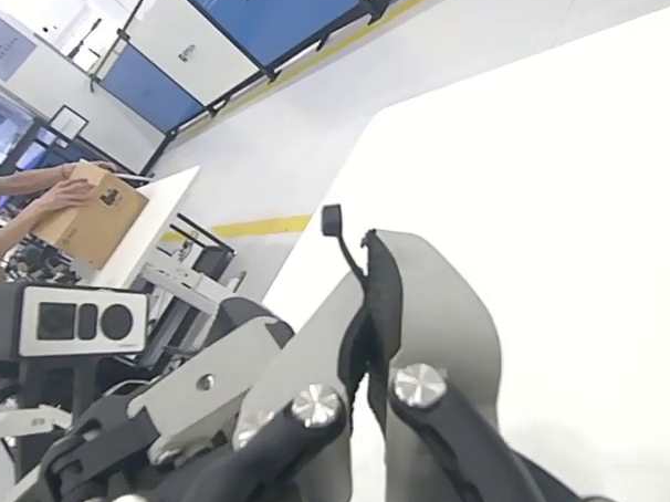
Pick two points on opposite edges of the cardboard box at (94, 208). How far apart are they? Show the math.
Physical size ≈ 29.1 cm
Opposite edges: (66, 253), (115, 176)
Size in the image = √((115 − 66)² + (253 − 176)²) = 91 px
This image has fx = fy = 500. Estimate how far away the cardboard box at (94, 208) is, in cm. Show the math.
Depth = focal length × physical size ÷ size in the image = 500 × 29.1 ÷ 91 = 159.9 cm
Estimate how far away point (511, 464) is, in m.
0.07
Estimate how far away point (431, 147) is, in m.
0.55
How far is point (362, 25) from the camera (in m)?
2.98
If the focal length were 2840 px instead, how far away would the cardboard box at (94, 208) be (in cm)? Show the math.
Depth = focal length × physical size ÷ size in the image = 2840 × 29.1 ÷ 91 = 908.2 cm
